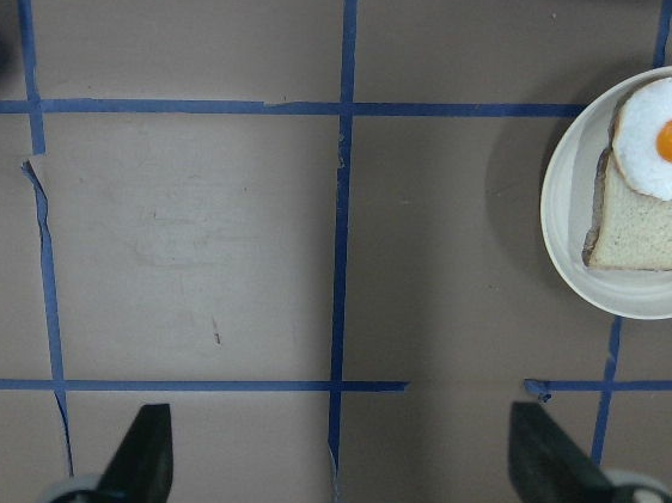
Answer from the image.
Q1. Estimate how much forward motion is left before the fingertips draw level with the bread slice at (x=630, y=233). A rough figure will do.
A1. 28 cm from the fingertips.

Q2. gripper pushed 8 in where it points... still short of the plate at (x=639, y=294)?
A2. yes

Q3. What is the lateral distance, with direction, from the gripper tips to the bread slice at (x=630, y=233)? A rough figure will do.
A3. From here, 25 cm to the right.

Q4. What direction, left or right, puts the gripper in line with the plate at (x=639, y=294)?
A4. Hmm, right.

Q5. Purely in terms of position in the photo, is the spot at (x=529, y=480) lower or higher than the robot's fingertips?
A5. In the photo, the spot at (x=529, y=480) appears lower than the robot's fingertips.

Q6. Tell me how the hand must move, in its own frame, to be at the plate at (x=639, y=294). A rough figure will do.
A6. The gripper should go 27 cm to the right, 4 cm down and 30 cm forward.

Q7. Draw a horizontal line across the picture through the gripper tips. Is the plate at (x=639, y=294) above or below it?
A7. In the picture, the plate at (x=639, y=294) is above the gripper tips.

